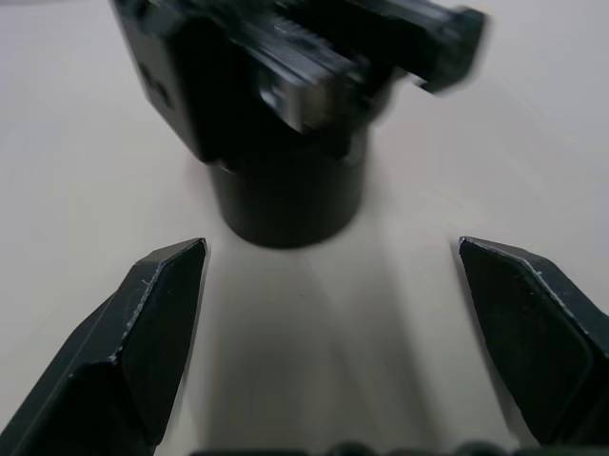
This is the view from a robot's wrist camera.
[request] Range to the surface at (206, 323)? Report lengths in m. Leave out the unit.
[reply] 0.100
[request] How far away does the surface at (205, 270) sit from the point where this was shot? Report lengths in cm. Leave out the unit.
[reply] 11.1
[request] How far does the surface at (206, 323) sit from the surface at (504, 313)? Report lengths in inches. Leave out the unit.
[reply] 2.8
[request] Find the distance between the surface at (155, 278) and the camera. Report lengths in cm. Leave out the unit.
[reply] 7.0
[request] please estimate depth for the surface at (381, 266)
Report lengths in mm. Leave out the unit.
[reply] 109
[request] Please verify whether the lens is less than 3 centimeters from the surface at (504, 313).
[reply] no
